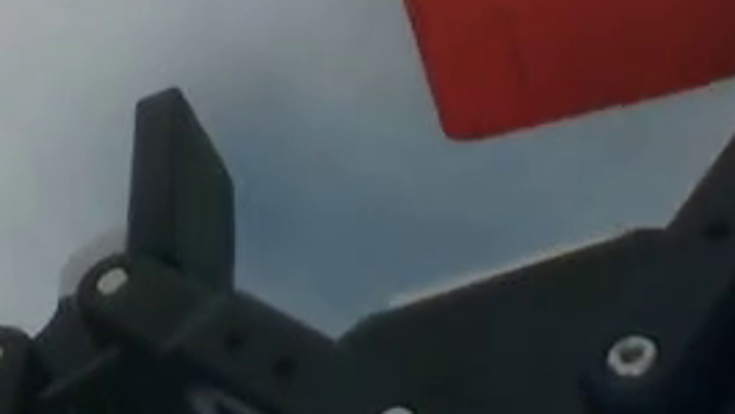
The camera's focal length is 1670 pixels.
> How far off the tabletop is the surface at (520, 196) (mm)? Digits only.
0
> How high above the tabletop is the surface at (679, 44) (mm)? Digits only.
52
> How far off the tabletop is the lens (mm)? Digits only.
251
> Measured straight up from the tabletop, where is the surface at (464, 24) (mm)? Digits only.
53
